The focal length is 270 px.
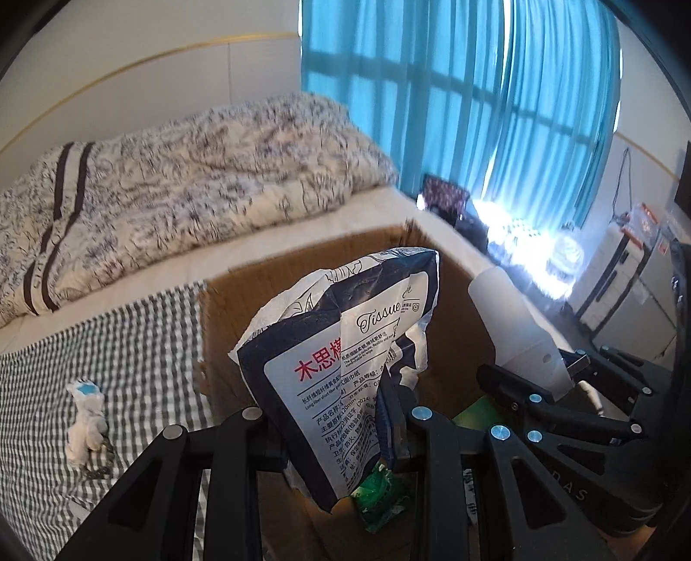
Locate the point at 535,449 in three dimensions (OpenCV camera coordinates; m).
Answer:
(0.071, 0.061, 0.065)

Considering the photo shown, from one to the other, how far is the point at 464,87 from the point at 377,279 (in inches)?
79.96

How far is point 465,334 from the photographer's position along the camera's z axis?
0.25 m

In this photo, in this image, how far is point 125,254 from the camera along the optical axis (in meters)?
0.42

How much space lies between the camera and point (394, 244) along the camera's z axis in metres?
0.29

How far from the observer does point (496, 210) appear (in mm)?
1957

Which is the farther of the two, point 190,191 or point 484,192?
point 484,192

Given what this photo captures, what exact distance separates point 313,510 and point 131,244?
22.23 inches

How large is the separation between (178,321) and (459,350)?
1.309 ft

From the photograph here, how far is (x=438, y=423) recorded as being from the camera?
2.81 inches

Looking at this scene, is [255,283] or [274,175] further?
[274,175]

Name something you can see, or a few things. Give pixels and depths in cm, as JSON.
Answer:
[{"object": "green packet", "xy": [379, 497], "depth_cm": 17.4}, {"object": "open cardboard box", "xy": [242, 303], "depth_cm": 23.7}, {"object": "patterned duvet", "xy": [172, 186], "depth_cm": 58.6}]

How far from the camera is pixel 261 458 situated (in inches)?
2.47

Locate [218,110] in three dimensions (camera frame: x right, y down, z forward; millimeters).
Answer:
(-408, -568, 676)

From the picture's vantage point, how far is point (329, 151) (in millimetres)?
593

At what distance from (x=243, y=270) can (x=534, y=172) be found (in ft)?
7.28

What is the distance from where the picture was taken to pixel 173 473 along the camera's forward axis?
0.142 ft
